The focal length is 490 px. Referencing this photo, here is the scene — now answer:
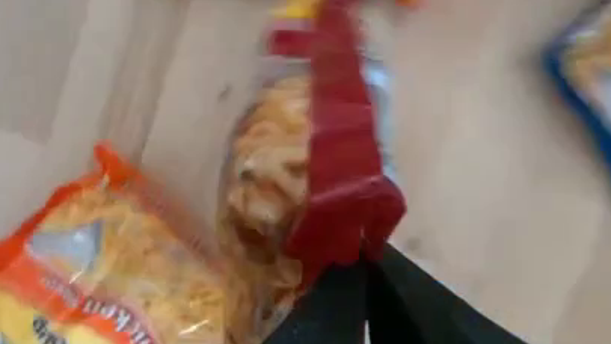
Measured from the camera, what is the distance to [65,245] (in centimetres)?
21.9

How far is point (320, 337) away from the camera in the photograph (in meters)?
0.064

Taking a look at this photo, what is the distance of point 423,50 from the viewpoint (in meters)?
0.249

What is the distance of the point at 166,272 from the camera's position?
8.78 inches

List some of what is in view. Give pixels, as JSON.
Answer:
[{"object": "red-maroon noodle packet", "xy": [311, 162]}]

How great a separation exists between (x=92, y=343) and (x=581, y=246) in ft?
0.826

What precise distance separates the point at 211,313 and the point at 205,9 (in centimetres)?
14.8

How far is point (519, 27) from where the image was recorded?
0.248 m

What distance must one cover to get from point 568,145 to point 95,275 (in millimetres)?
242

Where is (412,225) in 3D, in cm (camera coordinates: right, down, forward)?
(5.6, 2.8, 25.7)

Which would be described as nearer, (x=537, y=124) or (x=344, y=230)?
(x=344, y=230)

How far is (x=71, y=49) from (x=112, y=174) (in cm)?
6.7

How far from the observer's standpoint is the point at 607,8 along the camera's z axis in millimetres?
244

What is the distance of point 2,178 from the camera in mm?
252

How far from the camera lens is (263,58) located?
0.248 metres

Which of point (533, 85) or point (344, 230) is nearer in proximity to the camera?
point (344, 230)

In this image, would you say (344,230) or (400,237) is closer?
(344,230)

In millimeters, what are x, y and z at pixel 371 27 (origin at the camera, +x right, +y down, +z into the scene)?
(33, -72, 248)
